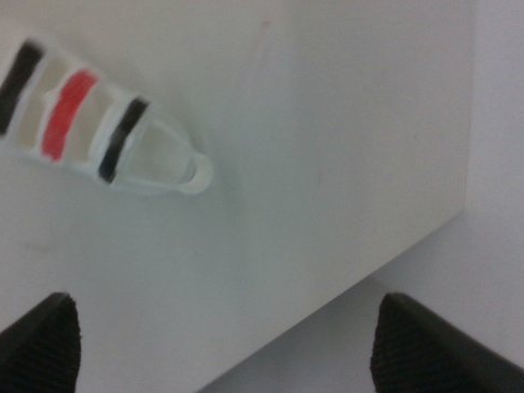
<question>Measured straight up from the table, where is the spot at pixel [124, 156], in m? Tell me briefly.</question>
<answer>Its height is 0.049 meters.</answer>
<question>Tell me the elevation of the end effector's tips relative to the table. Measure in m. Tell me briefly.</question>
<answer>The tips are 0.156 meters up.</answer>
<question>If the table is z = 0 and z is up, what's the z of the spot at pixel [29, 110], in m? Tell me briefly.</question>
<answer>It's 0.029 meters up.</answer>
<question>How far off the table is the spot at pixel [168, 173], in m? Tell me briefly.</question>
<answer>It's 0.039 meters up.</answer>
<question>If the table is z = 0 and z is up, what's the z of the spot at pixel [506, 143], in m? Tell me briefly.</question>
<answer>It's 0.029 meters up.</answer>
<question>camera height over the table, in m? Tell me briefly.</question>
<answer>It's 0.236 meters up.</answer>
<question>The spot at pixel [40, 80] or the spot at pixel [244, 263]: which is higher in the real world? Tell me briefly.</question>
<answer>It's the spot at pixel [40, 80].</answer>
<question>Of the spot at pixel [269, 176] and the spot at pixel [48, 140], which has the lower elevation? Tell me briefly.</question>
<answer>The spot at pixel [269, 176] is lower.</answer>
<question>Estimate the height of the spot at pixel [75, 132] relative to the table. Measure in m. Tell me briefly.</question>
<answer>Its height is 0.039 meters.</answer>
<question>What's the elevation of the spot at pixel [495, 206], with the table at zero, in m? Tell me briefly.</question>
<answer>It's 0.023 meters up.</answer>
